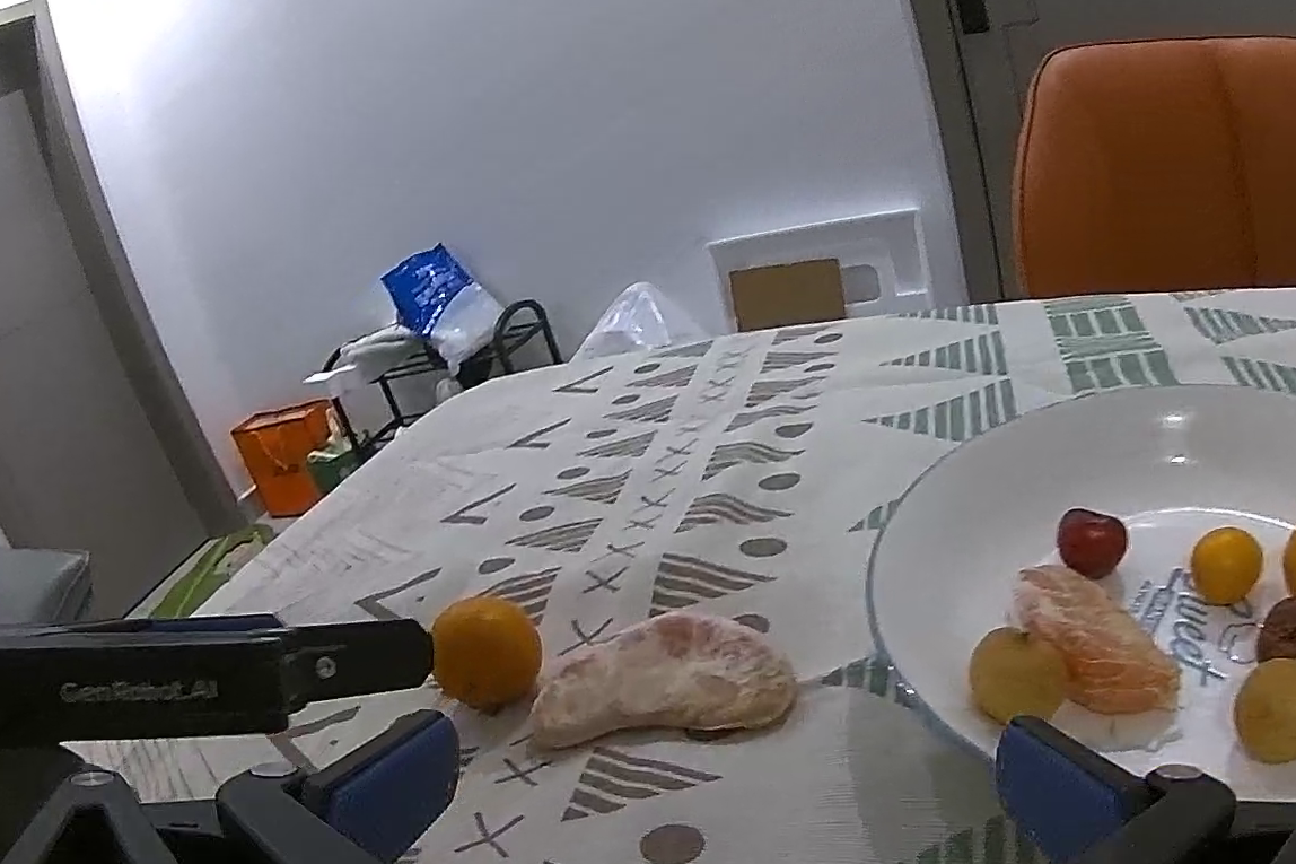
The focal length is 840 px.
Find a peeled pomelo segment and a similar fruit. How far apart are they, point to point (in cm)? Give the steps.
Peeled pomelo segment: at (1122, 671), depth ≈ 20.5 cm
Similar fruit: at (488, 646), depth ≈ 28.3 cm
Offset in the image plane ≈ 18.9 cm
Depth offset = 28.3 − 20.5 = 7.8 cm
Total distance = √(offset in the image plane² + depth offset²) = √(18.9² + 7.8²) = 20.4 cm
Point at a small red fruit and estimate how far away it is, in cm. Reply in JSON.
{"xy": [1091, 543], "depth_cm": 25.4}
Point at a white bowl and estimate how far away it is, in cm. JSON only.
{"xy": [1179, 462], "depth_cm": 27.8}
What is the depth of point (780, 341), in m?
0.55
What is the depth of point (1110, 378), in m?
0.38
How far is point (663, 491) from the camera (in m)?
0.40
